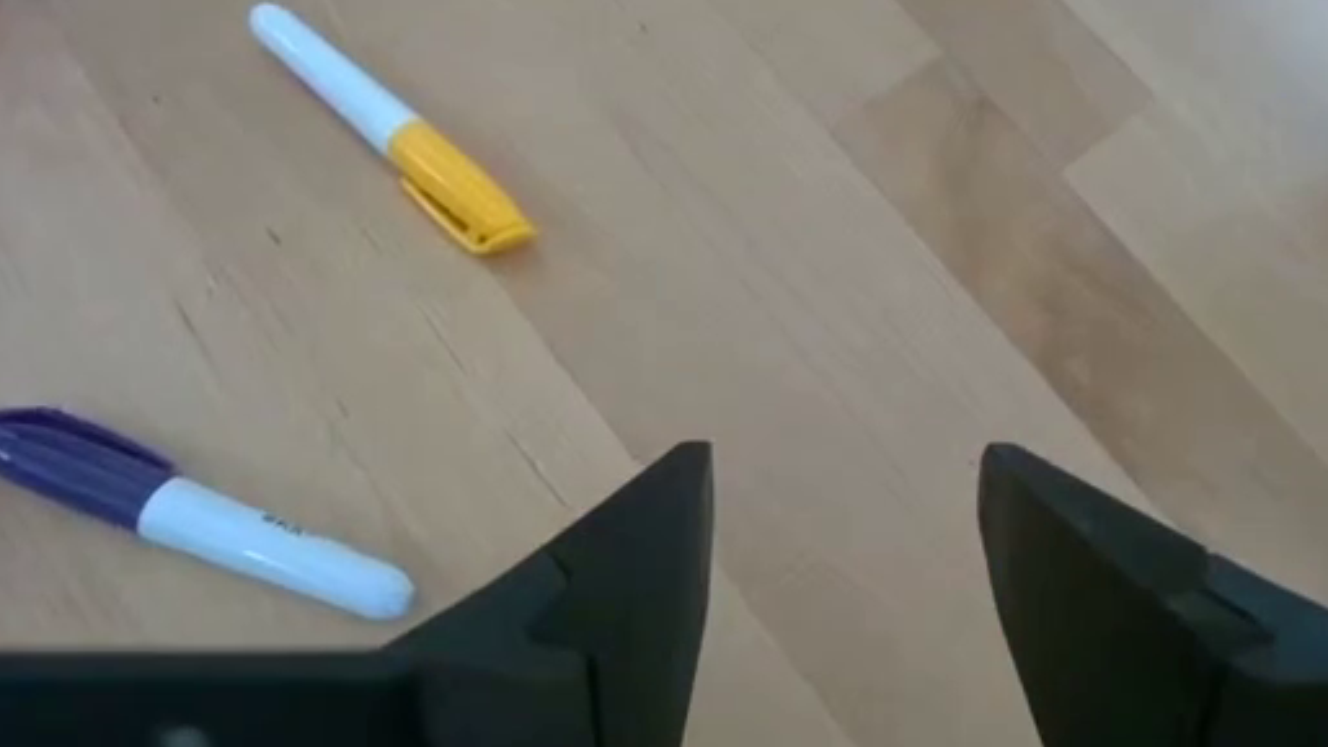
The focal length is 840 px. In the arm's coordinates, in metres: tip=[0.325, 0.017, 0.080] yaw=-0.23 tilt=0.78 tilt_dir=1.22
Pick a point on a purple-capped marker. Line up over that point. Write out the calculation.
Purple-capped marker: pixel (176, 510)
Spot straight below the gripper: (784, 580)
Offset right in the image ≈ -0.117 m
Offset up in the image ≈ 0.008 m
Image right, in the arm's axes = (cos(yaw), sin(yaw)) = (cos(-0.23), sin(-0.23)) = (0.974, -0.228)
Image up, in the arm's axes = (-sin(yaw), cos(yaw)) = (0.228, 0.974)
Move = offset right × image right + offset up × image up = -0.117 × (0.974, -0.228) + 0.008 × (0.228, 0.974) = (-0.112, 0.034) m
Goal = tip + move = (0.325, 0.017) + (-0.112, 0.034) = (0.213, 0.051) m
Length of the move = √((-0.112)² + 0.034²) = 0.117 m
Lined up to begin with (within 0.02 m)? 0.117 ≥ 0.02, so no
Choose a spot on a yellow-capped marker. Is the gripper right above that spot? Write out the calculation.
Yellow-capped marker: pixel (388, 133)
Spot straight below the gripper: (784, 580)
Offset right in the image ≈ -0.094 m
Offset up in the image ≈ 0.095 m
Image right, in the arm's axes = (cos(yaw), sin(yaw)) = (cos(-0.23), sin(-0.23)) = (0.974, -0.228)
Image up, in the arm's axes = (-sin(yaw), cos(yaw)) = (0.228, 0.974)
Move = offset right × image right + offset up × image up = -0.094 × (0.974, -0.228) + 0.095 × (0.228, 0.974) = (-0.070, 0.114) m
Goal = tip + move = (0.325, 0.017) + (-0.070, 0.114) = (0.255, 0.131) m
Length of the move = √((-0.070)² + 0.114²) = 0.134 m
Lined up (within 0.02 m)? 0.134 ≥ 0.02, so no
